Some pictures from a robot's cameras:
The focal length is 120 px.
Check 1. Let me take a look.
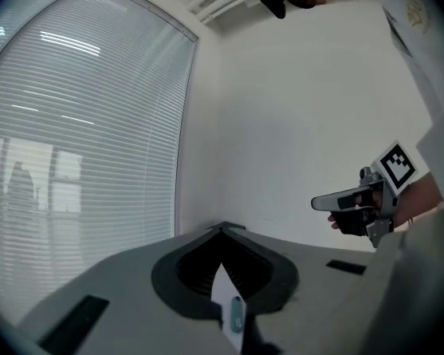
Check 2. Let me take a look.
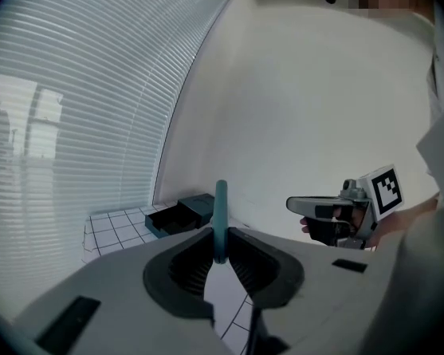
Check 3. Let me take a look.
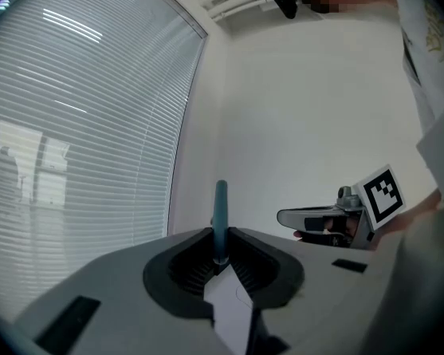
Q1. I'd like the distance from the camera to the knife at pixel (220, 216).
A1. 0.12 meters

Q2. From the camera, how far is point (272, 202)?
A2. 0.57 meters

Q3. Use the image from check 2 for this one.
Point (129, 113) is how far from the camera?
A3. 0.33 meters

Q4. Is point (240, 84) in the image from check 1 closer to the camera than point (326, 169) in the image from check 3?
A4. no

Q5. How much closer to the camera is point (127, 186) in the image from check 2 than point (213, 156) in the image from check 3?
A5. 0.35 meters

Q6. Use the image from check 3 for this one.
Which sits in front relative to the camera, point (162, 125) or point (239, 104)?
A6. point (162, 125)

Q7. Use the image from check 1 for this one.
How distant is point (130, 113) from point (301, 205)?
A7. 0.90 meters

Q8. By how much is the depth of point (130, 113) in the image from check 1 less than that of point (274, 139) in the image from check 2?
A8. 0.15 meters

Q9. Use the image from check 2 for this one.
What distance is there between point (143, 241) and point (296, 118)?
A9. 0.82 meters

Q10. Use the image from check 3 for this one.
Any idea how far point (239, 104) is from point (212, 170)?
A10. 0.49 meters

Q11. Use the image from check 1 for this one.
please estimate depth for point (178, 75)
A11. 0.60 meters

